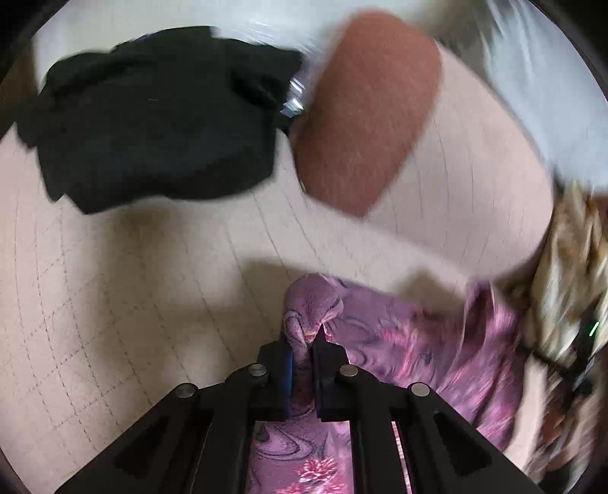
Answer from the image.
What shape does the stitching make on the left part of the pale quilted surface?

diamonds

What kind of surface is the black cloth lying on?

a pale pink quilted surface

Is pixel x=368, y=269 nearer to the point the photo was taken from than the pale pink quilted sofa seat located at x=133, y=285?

no

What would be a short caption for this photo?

Gripper over purple patterned fabric

